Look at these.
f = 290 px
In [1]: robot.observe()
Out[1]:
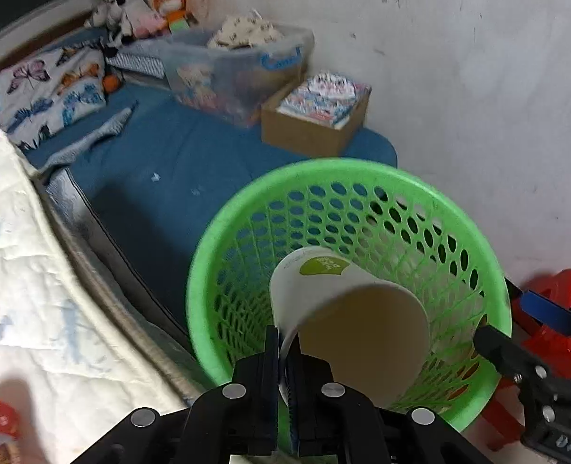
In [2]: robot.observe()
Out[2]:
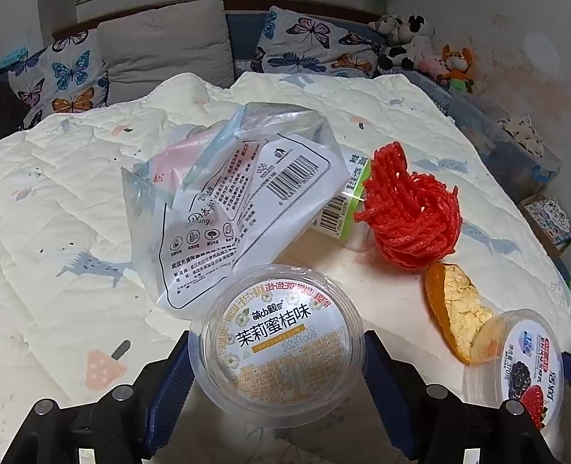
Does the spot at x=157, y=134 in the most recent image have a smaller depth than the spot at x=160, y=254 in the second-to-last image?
yes

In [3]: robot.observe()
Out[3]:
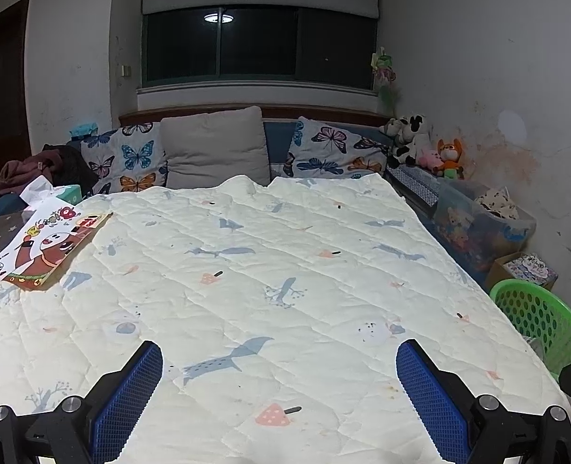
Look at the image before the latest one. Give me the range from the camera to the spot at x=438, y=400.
approximately 6.5 centimetres

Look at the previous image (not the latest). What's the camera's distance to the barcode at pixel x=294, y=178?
approximately 13.8 centimetres

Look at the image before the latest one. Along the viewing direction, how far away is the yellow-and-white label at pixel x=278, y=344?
approximately 11.1 centimetres

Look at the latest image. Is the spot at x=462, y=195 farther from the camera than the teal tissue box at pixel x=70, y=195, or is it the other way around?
the spot at x=462, y=195

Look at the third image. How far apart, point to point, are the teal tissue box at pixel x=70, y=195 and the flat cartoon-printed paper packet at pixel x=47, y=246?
approximately 21.8 centimetres

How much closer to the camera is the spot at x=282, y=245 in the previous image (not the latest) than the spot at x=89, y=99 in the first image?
81.6 centimetres

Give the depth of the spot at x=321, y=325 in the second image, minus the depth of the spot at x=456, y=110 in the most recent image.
-125.8 centimetres

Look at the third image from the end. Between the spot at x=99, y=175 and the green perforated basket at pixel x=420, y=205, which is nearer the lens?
the green perforated basket at pixel x=420, y=205

